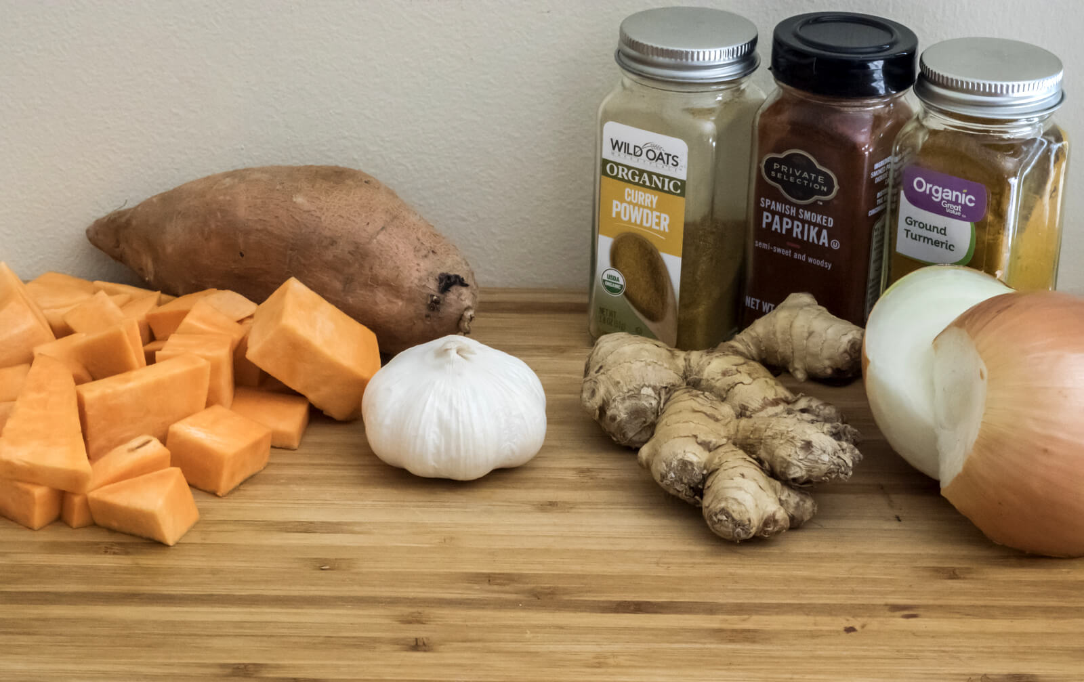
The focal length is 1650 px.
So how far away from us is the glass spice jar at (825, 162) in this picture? 504mm
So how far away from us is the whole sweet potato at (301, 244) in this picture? 542mm
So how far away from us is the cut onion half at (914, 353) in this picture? 478mm
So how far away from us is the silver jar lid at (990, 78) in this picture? 480mm
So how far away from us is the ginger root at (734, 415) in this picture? 493mm
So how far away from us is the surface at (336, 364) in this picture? 507mm
